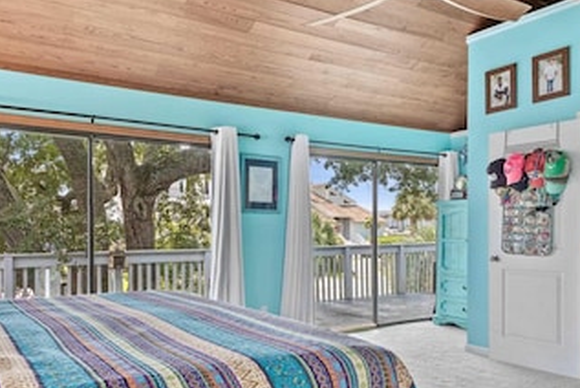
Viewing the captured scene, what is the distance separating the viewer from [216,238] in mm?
4594

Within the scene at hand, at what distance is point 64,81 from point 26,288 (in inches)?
73.4

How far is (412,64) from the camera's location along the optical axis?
16.8 feet

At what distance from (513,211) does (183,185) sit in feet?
9.89

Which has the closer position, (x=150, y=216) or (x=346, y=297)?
(x=150, y=216)

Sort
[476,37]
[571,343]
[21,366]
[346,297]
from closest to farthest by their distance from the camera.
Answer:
[21,366] → [571,343] → [476,37] → [346,297]

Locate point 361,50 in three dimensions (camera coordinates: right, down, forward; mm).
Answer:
(593, -1220, 4720)

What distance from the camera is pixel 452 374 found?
3.91 m

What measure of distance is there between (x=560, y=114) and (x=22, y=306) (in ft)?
12.6

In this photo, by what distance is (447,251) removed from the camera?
19.2ft

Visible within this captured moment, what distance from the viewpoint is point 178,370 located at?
1296 mm

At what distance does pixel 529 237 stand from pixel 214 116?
110 inches

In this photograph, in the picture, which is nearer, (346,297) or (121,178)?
(121,178)

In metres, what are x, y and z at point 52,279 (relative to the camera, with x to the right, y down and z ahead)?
(-2.15, 0.77, 4.51)

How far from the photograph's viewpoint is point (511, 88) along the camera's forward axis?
4.46 metres

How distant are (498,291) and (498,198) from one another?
0.75 metres

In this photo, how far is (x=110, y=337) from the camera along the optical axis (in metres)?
1.65

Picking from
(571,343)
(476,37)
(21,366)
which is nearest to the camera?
(21,366)

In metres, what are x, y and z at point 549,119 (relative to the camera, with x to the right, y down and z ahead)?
(1.93, -0.54, 4.19)

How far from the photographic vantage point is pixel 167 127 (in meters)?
4.50

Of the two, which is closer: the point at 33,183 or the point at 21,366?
the point at 21,366

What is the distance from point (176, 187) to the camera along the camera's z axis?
5.27m

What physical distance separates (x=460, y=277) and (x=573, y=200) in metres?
1.90
